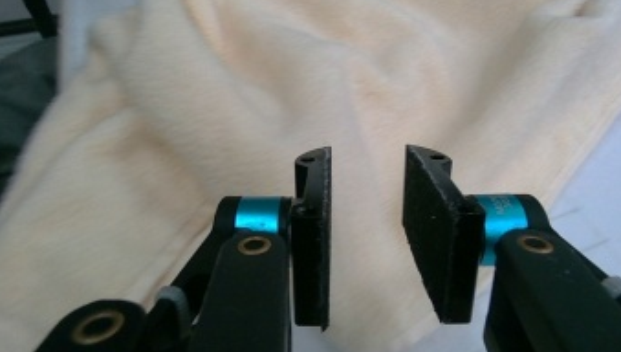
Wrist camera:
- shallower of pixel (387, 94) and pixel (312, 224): pixel (312, 224)
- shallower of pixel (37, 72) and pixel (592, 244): pixel (592, 244)
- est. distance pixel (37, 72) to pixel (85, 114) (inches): 6.1
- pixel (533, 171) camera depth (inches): 8.2
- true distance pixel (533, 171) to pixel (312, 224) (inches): 7.1
